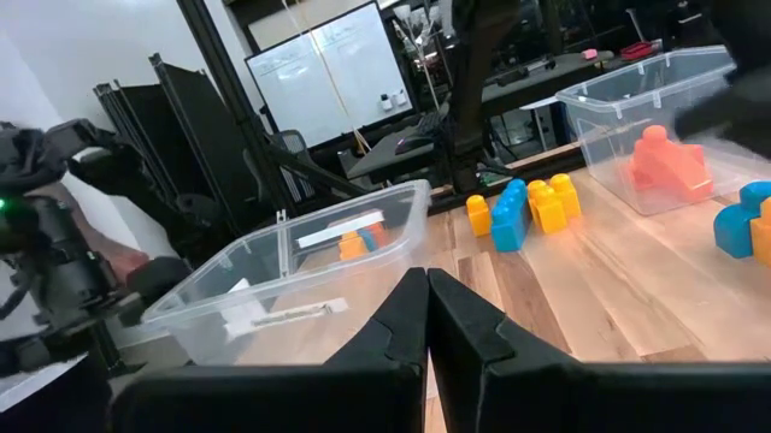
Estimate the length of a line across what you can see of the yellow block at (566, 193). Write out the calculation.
Actual size: about 6.4 cm
Edge pixels: (557, 175), (577, 215)
Size in the image = sqrt((577 - 557)^2 + (215 - 175)^2) = 45 px
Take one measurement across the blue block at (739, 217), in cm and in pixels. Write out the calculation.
Actual size: about 6.7 cm
Edge pixels: (728, 253), (750, 183)
Size in the image = sqrt((750 - 728)^2 + (253 - 183)^2) = 73 px
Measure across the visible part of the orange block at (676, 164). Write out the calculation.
Actual size: about 8.8 cm
Edge pixels: (634, 154), (708, 172)
Size in the image = sqrt((708 - 634)^2 + (172 - 154)^2) = 76 px
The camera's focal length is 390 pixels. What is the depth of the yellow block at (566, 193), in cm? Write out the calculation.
Depth = focal length * actual size / size in the image = 390 * 6.4 / 45 = 55.5 cm
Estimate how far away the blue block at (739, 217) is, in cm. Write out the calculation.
Depth = focal length * actual size / size in the image = 390 * 6.7 / 73 = 35.8 cm
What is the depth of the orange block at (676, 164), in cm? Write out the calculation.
Depth = focal length * actual size / size in the image = 390 * 8.8 / 76 = 45.2 cm
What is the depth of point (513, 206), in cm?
54.1
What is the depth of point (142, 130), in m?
2.262
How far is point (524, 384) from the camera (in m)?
0.046
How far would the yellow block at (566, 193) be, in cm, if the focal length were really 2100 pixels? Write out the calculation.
Depth = focal length * actual size / size in the image = 2100 * 6.4 / 45 = 298.7 cm
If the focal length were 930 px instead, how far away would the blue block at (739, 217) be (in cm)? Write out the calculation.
Depth = focal length * actual size / size in the image = 930 * 6.7 / 73 = 85.4 cm
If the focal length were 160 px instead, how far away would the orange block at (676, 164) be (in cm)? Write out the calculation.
Depth = focal length * actual size / size in the image = 160 * 8.8 / 76 = 18.5 cm
